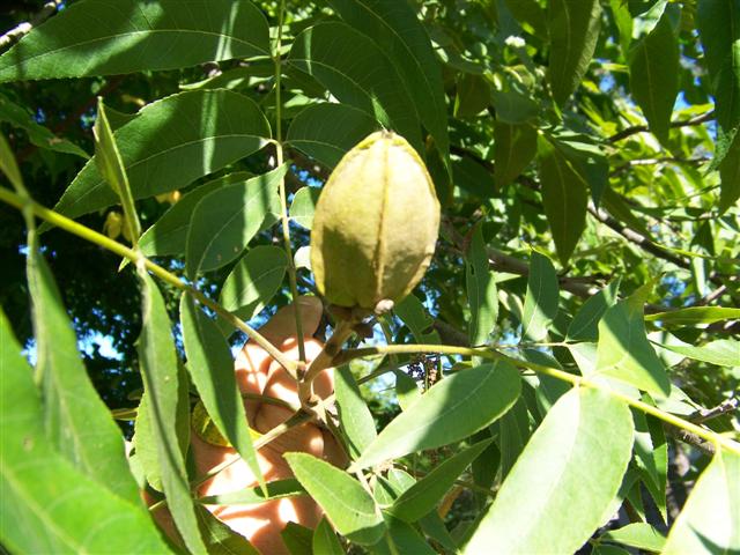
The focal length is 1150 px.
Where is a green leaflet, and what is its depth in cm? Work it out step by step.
Pixel: (73, 392)
Edges: (29, 249), (128, 501)
Span in the image = √((128 − 29)² + (501 − 249)²) = 271 px
Actual span ≈ 7.5 cm
Depth = focal length × actual span / span in the image = 1150 × 7.5 / 271 = 31.8 cm
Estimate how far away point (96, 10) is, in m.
0.473
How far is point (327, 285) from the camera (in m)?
0.375
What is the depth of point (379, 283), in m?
0.369
